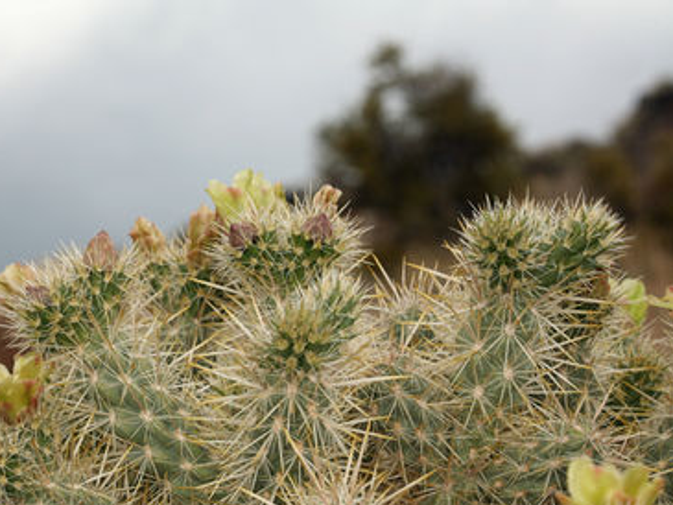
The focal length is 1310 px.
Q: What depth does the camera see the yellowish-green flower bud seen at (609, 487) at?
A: 48.7 cm.
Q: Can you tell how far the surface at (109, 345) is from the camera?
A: 60.6 cm.
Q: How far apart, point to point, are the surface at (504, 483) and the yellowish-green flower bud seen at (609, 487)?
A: 11.0 cm.
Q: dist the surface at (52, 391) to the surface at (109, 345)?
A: 3.8 cm.
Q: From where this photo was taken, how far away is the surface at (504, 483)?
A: 59.6 cm.
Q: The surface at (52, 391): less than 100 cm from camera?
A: Yes.
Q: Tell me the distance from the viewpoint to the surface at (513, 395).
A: 59.6 cm.
